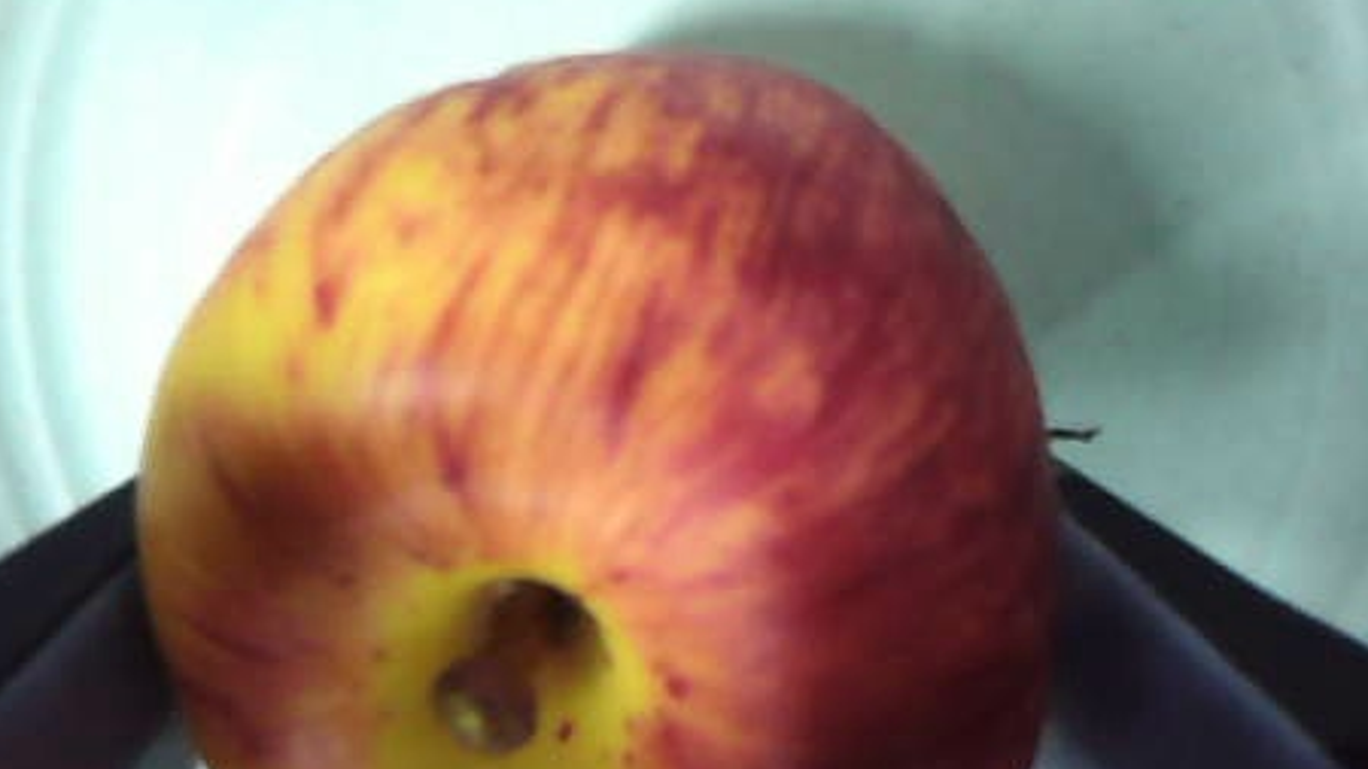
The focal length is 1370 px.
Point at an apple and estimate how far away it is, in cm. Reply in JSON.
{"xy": [600, 466], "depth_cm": 7.8}
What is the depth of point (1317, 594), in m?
0.132
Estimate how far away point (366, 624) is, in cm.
8.7
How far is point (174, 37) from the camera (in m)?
0.150
